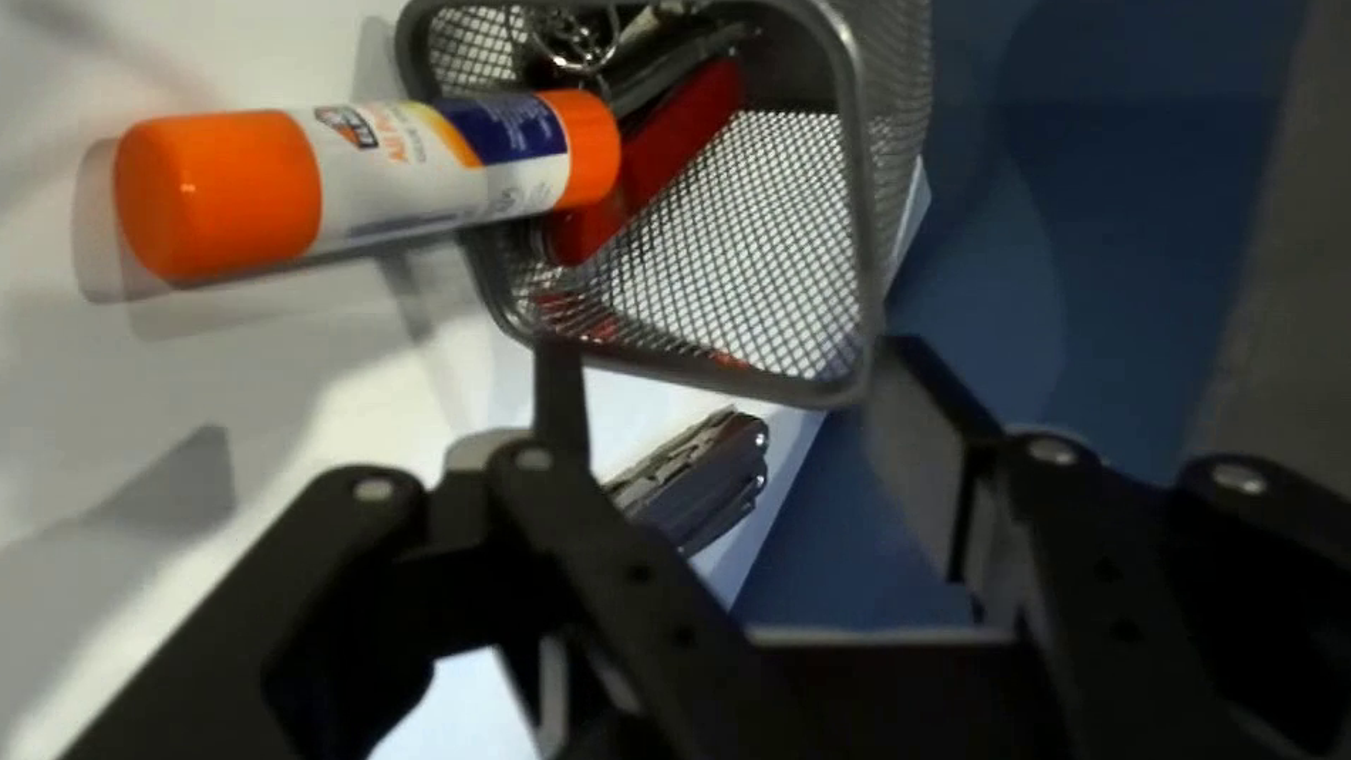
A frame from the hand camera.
The glue stick at pixel x=252, y=188 less wide than 0.06 m? Return a boolean.
true
Find the distance between the glue stick at pixel x=252, y=188 and the camera. Answer in m. Number only.
0.162
